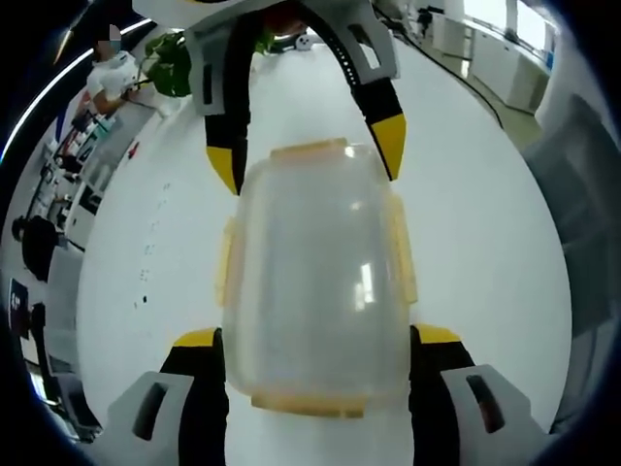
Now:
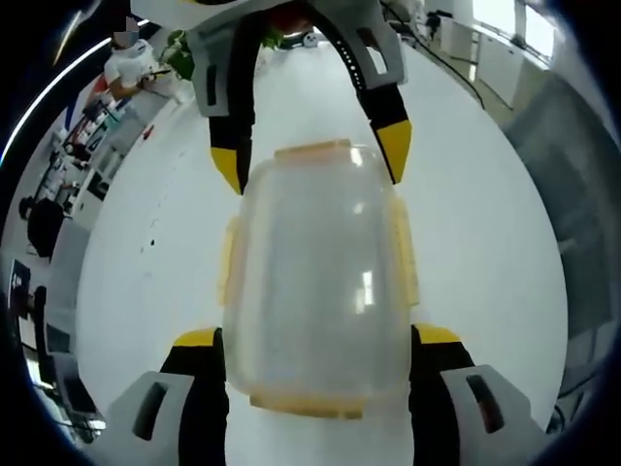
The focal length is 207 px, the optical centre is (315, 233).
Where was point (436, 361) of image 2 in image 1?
on the gripper
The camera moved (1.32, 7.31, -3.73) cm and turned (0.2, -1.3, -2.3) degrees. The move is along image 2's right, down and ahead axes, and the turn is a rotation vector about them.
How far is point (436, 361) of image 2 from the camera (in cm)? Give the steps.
Same point in image 1: it moves with the camera, so can't triangulate
Estimated depth ~ 6.1 cm
